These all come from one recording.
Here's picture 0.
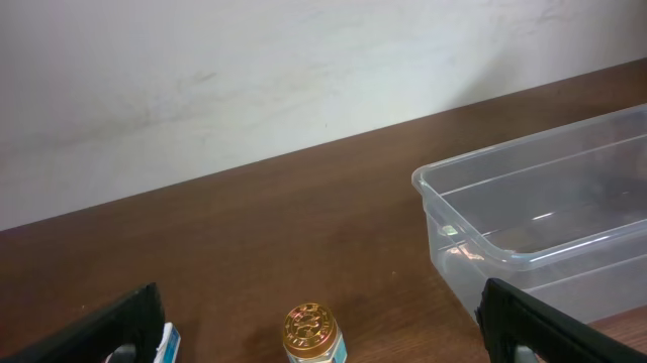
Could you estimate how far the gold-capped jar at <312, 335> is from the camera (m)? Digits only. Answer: 0.220
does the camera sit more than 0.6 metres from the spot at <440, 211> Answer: no
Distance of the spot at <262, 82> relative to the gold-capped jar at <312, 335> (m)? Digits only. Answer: 0.450
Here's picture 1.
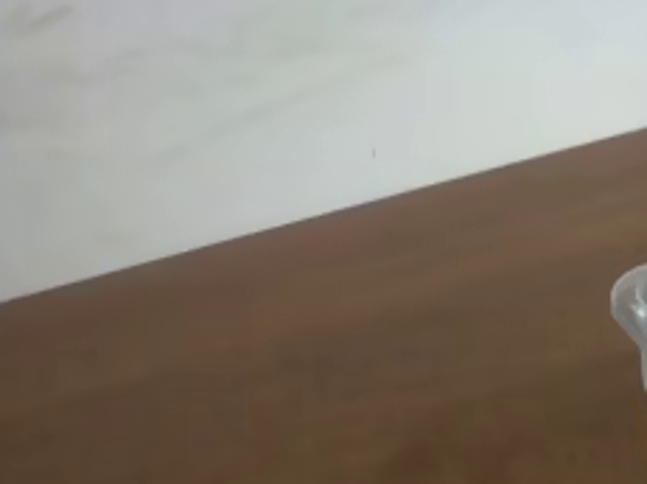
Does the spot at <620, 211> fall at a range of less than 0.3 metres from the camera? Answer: no
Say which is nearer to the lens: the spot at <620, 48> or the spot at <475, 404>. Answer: spot at <475, 404>
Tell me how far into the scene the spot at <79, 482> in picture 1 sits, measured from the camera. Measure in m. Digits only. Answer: 0.418
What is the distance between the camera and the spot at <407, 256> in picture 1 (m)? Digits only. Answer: 0.554
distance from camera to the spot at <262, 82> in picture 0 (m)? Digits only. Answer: 0.562
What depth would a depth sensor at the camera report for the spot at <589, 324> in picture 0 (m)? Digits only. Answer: 0.245
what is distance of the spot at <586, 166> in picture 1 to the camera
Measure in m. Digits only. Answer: 0.619
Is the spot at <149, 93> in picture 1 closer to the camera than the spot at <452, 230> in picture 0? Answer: no
